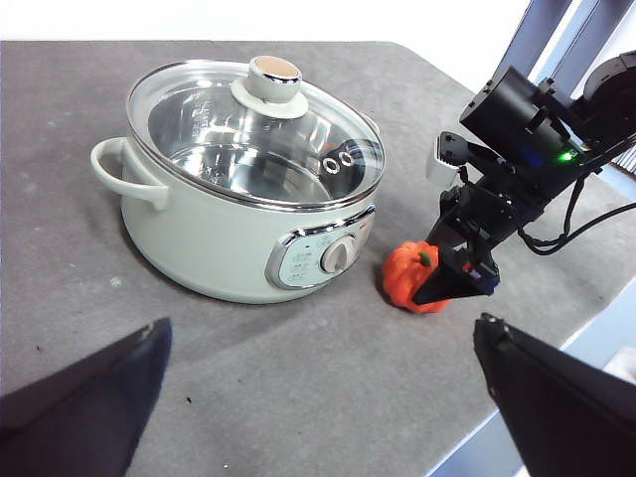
Input: As pictured, are the gripper fingers to the left or the right of the knob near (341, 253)?
Output: left
Input: What camera-frame translation would place the orange pumpkin near (407, 267) exactly where the lid near (261, 108) is (left/right, up/down, forward/back)? (Unit: cm)
Output: left 14.1 cm / up 14.2 cm / back 8.4 cm
Input: Which horizontal direction in the frame should the gripper slide to get away from the pot near (248, 183)?
Output: right
Input: Looking at the picture, is the knob down or up from the lid? Just say which.
Output: down
Input: Answer up or down. In the frame, which way is the pot near (248, 183) from the orange pumpkin?
Output: up
